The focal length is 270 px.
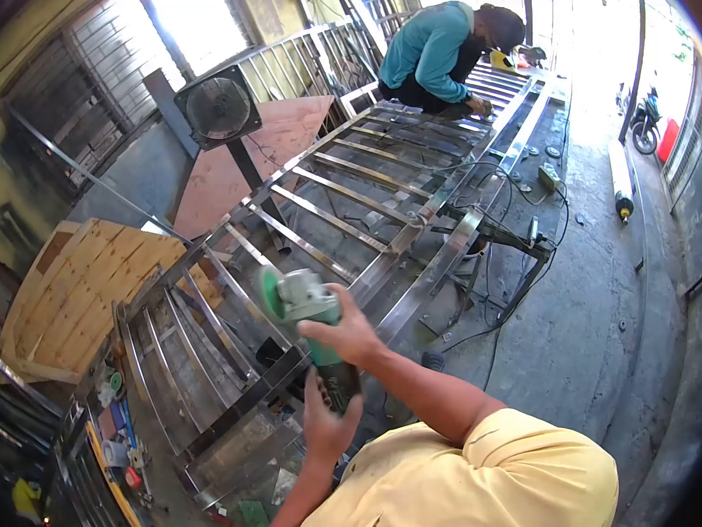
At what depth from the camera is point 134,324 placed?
2.672 feet

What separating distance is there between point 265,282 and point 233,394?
488mm

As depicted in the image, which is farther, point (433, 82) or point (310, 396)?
point (433, 82)

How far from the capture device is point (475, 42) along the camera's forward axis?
26.31 inches

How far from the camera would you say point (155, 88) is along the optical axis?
1.107 metres

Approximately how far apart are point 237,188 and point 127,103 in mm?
1053

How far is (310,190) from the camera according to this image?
1826 millimetres

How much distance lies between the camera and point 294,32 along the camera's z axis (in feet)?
4.963

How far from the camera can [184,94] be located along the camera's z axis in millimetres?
954

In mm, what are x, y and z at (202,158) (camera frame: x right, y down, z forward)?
(-991, -695, 1512)

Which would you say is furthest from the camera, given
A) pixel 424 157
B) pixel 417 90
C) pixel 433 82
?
pixel 424 157

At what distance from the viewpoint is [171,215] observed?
1.665m

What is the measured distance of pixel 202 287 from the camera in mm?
1564

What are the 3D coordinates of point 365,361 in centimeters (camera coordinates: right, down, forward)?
(2.1, 14.3, 37.8)

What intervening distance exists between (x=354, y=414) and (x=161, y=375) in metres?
0.758

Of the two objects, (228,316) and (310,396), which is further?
(228,316)

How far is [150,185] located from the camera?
4.757ft

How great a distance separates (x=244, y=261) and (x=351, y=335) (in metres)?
1.688

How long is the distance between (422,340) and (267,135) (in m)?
1.723

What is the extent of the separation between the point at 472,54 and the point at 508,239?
0.713 meters

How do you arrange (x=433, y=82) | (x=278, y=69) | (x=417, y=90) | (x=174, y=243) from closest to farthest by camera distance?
(x=433, y=82), (x=417, y=90), (x=174, y=243), (x=278, y=69)

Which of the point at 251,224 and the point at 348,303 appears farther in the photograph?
the point at 251,224

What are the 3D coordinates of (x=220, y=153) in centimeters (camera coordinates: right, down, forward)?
(-87.2, -73.1, 155.3)
